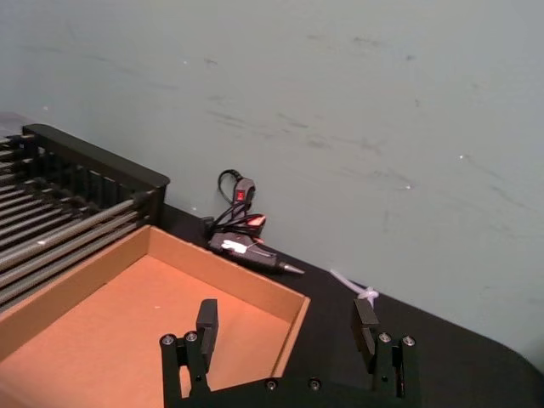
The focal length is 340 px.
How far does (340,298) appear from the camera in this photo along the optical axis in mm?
418

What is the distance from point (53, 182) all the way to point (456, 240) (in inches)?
20.34

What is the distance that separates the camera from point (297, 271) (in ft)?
1.394

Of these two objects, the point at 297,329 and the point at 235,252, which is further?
the point at 235,252

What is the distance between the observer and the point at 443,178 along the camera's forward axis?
0.369 metres

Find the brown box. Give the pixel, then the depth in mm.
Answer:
(127, 314), 315 mm

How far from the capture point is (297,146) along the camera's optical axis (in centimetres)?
41.2

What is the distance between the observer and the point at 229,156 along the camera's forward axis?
1.475ft

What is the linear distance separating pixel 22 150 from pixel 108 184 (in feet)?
0.414

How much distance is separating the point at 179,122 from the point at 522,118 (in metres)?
0.398

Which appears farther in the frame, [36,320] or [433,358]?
[433,358]

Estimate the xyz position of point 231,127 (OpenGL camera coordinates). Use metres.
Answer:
(-0.055, 0.106, -0.434)

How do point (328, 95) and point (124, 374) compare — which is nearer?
point (124, 374)

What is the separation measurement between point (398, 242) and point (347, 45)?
23.6 cm

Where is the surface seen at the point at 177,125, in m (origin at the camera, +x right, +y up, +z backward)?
(-0.134, 0.116, -0.462)

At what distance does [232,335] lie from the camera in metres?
0.326

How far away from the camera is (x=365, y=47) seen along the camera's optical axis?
35.0 cm

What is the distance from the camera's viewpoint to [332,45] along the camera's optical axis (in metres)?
0.360
